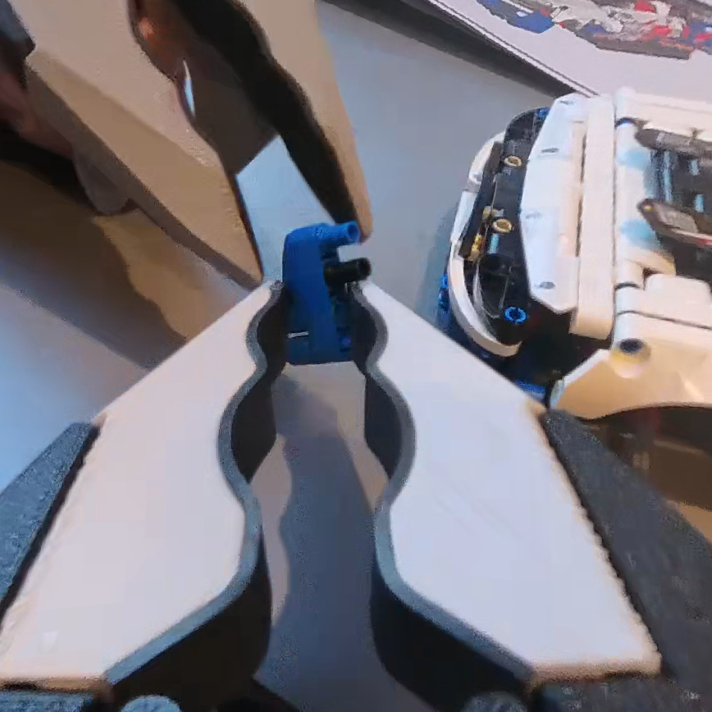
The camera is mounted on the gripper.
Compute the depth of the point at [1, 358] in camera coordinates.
19.1 centimetres

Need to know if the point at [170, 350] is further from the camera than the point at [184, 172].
Yes

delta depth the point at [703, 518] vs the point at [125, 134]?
4.6 centimetres

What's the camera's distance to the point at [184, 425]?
9.3 centimetres

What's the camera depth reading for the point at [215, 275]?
21.9 centimetres

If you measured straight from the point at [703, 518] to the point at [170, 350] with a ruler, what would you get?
15.6 centimetres

